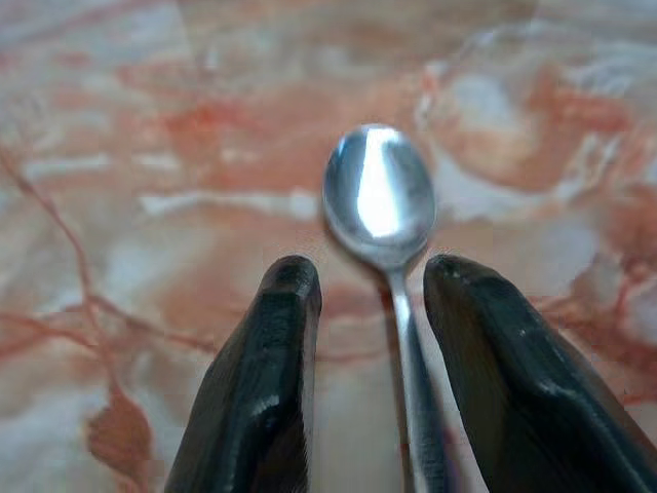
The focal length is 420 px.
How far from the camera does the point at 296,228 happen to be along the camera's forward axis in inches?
6.15

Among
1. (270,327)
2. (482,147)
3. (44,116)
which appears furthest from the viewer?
(44,116)

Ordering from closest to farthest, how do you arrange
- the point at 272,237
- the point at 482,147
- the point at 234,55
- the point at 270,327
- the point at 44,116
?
the point at 270,327, the point at 272,237, the point at 482,147, the point at 44,116, the point at 234,55

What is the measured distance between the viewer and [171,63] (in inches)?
10.35

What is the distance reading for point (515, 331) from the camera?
6.5 cm

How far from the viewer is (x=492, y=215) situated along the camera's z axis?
0.516 ft

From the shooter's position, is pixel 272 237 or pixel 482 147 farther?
pixel 482 147

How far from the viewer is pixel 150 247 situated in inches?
6.00

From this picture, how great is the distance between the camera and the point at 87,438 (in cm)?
10.7

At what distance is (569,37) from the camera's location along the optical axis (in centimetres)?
27.1

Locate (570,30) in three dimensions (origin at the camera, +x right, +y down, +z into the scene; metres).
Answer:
(0.168, -0.143, 0.279)

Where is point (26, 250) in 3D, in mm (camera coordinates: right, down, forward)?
(-111, 3, 154)

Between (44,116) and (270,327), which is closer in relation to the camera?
(270,327)

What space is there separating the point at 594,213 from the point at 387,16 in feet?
0.737

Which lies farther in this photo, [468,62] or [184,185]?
[468,62]

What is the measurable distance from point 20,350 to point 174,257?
0.172 feet

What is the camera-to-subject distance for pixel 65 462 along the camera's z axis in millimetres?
103

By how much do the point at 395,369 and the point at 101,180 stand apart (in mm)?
149

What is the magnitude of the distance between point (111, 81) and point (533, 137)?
23.8cm

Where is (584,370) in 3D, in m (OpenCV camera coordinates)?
(0.039, 0.019, 0.061)

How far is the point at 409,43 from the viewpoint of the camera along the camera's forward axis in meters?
0.272

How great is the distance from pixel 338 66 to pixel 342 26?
67 mm

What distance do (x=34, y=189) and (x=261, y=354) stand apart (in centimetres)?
16.8
